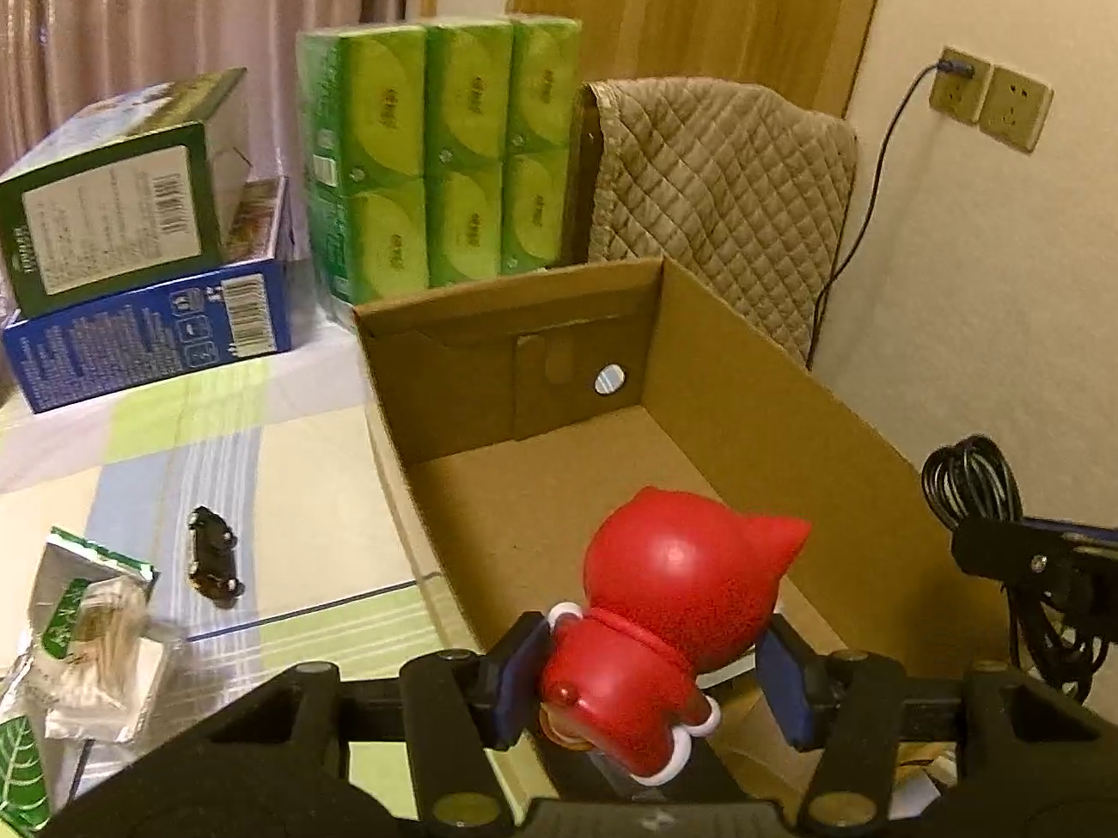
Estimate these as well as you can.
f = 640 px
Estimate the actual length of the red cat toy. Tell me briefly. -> Best guess, 59 mm.
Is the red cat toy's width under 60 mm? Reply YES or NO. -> YES.
